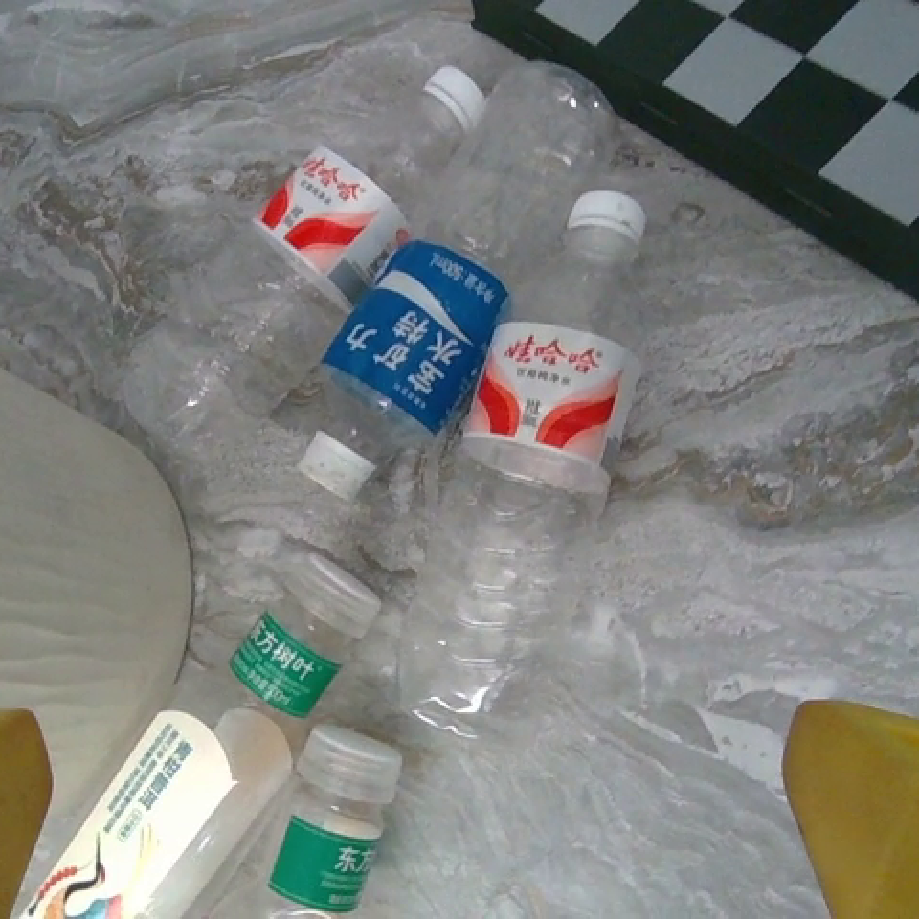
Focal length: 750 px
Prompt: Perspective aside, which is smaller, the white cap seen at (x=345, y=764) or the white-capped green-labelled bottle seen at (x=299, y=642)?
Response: the white cap

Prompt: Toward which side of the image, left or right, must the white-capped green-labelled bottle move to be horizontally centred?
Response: right

